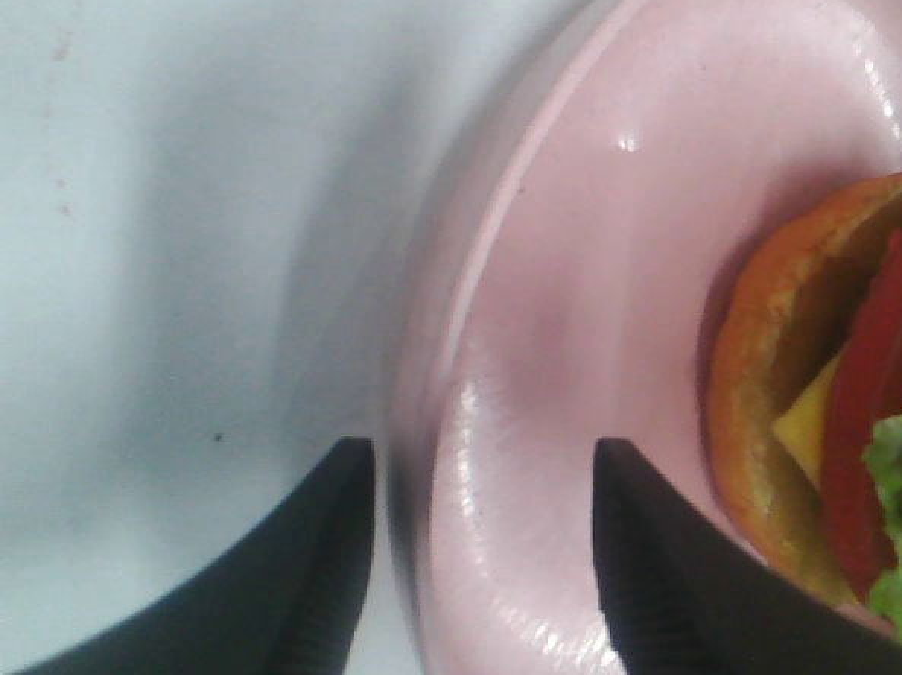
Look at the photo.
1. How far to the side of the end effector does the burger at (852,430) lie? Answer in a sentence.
The left/right displacement of the burger at (852,430) relative to the tool tip is 6.9 cm to the right.
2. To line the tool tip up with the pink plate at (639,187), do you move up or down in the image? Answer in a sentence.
For the fingers to point right at the pink plate at (639,187), the wrist-cam view says move up.
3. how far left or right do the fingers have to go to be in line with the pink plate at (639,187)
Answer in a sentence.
The lateral shift required before the jaws line up with the pink plate at (639,187) is 3.4 cm to the right.
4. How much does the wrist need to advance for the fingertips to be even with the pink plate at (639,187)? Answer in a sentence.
The approach-axis offset between the TCP and the pink plate at (639,187) is 5.9 cm.
